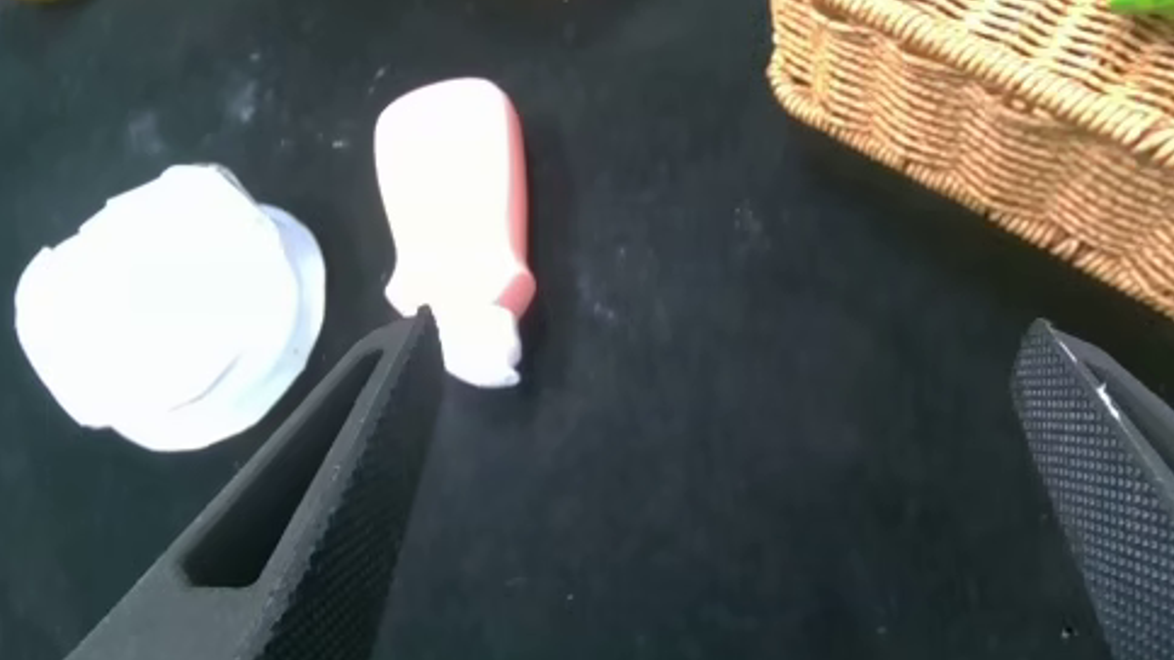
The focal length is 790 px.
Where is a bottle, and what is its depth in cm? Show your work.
Pixel: (449, 134)
Edges: (394, 240), (525, 229)
Size in pixels = √((525 - 394)² + (240 - 229)²) = 131 px
True size ≈ 4.8 cm
Depth = focal length × true size / size in pixels = 790 × 4.8 / 131 = 28.9 cm
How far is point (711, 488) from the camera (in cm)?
25.0
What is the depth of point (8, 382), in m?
0.32
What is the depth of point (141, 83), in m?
0.37
